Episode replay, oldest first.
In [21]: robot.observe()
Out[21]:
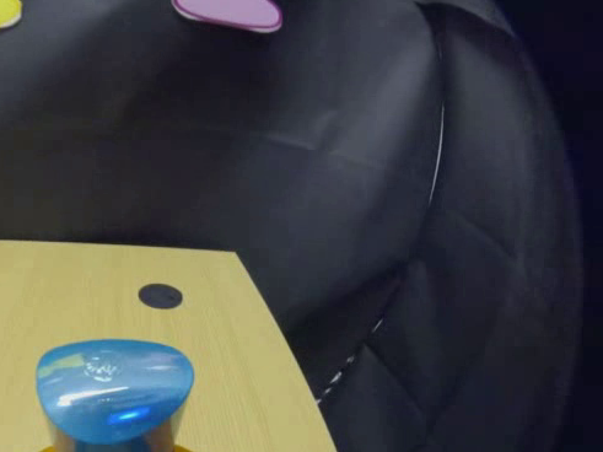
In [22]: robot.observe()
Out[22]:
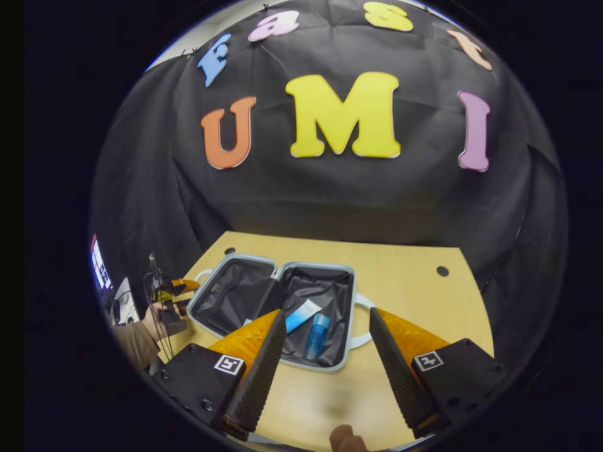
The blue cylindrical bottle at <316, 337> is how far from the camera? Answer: 400 millimeters
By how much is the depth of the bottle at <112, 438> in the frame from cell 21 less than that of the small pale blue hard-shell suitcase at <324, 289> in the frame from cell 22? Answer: 490 millimeters
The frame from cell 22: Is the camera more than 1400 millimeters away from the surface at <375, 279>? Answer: no
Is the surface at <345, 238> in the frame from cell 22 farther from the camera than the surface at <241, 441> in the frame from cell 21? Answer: yes
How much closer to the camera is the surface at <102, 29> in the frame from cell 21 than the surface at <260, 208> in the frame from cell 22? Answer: 317 millimeters
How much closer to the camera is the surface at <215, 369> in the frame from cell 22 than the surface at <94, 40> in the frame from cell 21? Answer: 426 millimeters
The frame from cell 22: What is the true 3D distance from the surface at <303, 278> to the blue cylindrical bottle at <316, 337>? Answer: 225 millimeters
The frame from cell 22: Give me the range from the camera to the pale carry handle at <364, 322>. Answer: 446 millimeters
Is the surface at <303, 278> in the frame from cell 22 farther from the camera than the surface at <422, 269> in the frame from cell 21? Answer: no
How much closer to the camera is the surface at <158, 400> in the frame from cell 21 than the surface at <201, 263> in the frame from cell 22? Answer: 646 millimeters
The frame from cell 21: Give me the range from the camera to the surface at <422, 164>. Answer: 812 millimeters
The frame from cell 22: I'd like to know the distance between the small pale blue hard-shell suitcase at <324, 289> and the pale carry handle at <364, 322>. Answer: 162 millimeters
